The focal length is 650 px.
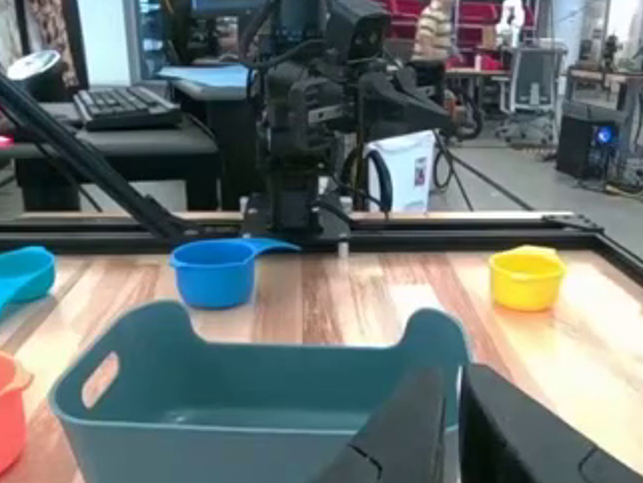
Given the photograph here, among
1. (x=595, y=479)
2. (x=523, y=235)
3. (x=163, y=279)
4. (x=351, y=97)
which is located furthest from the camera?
(x=523, y=235)

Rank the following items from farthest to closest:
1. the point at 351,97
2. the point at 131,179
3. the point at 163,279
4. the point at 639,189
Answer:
the point at 639,189 → the point at 131,179 → the point at 163,279 → the point at 351,97

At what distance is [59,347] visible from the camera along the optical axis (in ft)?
1.747

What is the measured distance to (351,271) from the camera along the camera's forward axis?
2.311 ft

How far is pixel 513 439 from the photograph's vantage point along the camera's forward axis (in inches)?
2.88

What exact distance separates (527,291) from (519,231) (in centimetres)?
23.4

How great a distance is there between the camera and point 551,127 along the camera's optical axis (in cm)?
468.1

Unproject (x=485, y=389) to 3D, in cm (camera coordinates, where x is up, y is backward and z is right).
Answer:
(-2.1, -9.0, 2.3)

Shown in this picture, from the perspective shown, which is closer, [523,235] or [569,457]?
[569,457]

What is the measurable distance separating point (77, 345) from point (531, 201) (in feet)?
11.752

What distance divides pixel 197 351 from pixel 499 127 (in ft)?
15.636

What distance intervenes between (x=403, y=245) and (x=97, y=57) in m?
4.653

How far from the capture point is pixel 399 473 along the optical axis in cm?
6.6

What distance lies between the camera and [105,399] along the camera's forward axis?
1.189ft

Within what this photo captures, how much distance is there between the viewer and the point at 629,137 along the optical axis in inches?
169.02

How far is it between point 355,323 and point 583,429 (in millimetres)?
225

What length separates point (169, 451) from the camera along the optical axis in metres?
0.289

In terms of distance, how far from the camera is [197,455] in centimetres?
28.9

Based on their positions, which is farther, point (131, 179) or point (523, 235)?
point (131, 179)

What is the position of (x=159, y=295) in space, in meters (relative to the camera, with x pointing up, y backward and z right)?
(-0.053, -0.640, -0.153)

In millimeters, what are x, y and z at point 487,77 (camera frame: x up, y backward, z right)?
(1204, -4765, 1228)

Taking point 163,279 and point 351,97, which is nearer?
point 351,97

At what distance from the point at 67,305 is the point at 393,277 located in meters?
0.314
